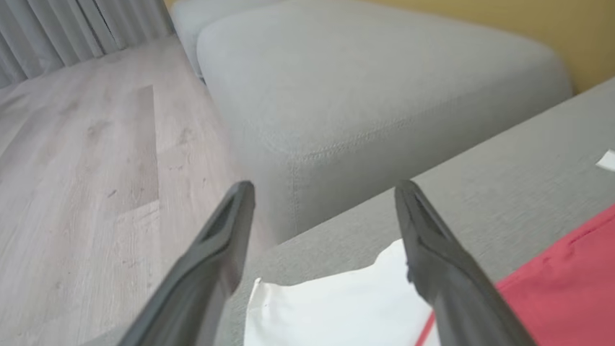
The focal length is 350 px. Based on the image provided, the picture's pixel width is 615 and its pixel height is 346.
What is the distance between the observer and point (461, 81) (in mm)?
539

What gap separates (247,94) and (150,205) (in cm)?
57.4

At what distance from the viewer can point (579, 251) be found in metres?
0.217

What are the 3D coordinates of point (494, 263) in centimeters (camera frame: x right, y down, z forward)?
(12.7, 6.1, 23.4)

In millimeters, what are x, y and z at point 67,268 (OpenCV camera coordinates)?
(-615, 245, 920)

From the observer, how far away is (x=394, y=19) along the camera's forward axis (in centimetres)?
81.6

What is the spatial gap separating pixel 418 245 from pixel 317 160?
40.5 cm

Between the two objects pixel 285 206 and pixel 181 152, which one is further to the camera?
pixel 181 152

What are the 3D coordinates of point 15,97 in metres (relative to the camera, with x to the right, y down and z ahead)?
(-2.057, -0.529, 2.487)

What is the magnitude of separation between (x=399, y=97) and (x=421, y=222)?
47.1cm

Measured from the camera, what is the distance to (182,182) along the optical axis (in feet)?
3.698

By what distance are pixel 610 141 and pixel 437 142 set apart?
8.90 inches

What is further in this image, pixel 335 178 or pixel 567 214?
pixel 335 178

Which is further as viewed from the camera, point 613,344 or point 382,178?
point 382,178

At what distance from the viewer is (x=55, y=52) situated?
289.9 centimetres

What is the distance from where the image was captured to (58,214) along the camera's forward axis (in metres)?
1.132

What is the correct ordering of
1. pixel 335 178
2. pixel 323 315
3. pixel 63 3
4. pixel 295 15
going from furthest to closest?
pixel 63 3 > pixel 295 15 > pixel 335 178 > pixel 323 315

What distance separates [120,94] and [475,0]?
1.888 metres

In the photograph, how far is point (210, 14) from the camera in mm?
1504

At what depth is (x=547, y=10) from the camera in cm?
62.4

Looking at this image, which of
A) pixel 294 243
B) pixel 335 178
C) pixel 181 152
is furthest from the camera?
pixel 181 152

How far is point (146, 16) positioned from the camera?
9.927 feet

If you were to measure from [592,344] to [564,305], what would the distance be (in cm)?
2.4
